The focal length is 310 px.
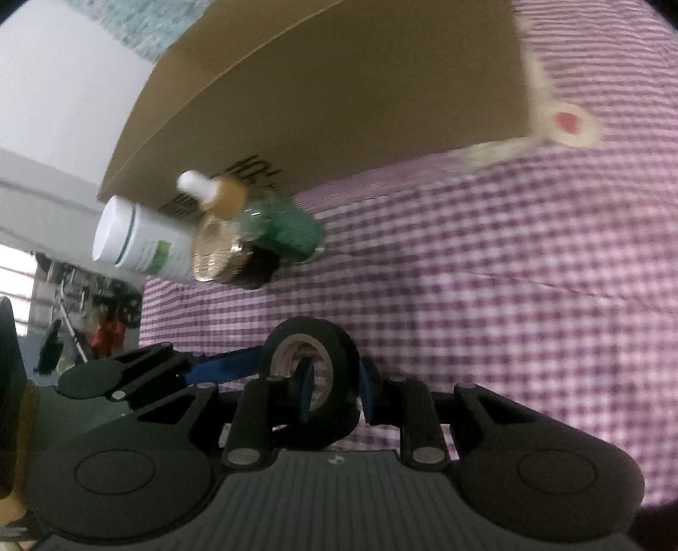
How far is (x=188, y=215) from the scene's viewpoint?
0.262 metres

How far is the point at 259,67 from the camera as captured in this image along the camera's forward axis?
11.4 centimetres

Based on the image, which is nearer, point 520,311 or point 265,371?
point 520,311

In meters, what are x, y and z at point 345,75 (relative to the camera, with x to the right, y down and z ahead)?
(0.004, -0.098, 0.122)

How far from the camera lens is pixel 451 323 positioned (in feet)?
0.517

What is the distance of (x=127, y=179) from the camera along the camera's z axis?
19.3cm

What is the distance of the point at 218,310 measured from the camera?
0.863 feet

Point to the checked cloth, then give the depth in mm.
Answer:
(508,276), 145 mm

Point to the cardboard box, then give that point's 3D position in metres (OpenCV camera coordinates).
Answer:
(339, 93), at (0.001, -0.096, 0.134)

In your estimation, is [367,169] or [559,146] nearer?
[559,146]

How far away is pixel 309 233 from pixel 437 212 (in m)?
0.079

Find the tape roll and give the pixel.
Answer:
(311, 360)

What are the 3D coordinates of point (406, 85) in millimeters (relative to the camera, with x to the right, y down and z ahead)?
(33, -97, 126)

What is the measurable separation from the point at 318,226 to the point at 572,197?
0.158 m

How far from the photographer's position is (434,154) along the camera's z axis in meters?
0.181

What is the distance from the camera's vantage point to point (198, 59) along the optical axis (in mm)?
282

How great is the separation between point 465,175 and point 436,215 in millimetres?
31

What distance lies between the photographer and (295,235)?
18.9cm

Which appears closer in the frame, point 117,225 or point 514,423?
point 514,423

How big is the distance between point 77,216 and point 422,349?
3.420ft
